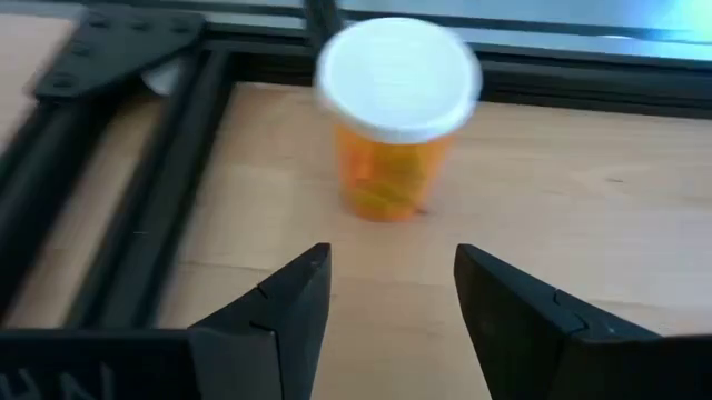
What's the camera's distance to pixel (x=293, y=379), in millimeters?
70mm
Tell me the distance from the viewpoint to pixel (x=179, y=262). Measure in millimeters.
146mm
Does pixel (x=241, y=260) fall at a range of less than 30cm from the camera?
yep
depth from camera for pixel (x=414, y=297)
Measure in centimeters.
14.2cm
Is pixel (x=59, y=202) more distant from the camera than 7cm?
yep
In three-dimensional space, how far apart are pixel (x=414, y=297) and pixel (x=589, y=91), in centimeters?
14.3cm
